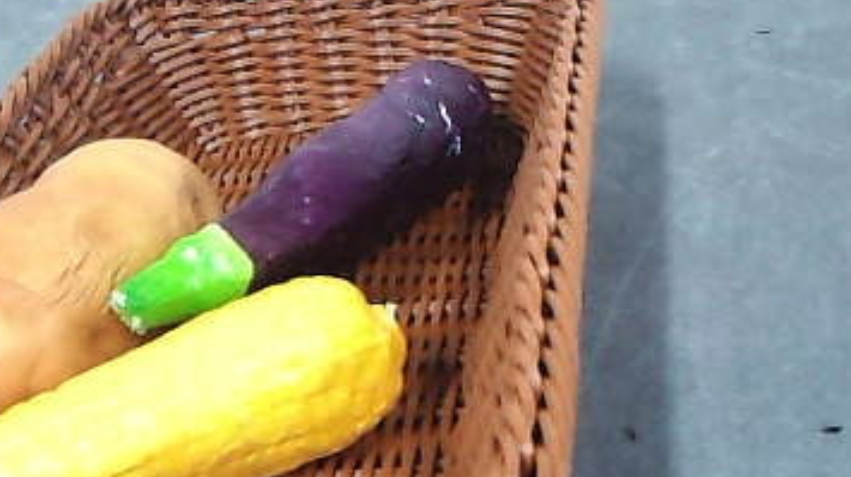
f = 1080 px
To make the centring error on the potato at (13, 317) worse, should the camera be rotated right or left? right
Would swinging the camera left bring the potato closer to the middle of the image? yes
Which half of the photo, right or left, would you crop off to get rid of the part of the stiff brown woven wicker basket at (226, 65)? left
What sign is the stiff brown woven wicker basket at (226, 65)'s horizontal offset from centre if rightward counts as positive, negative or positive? negative
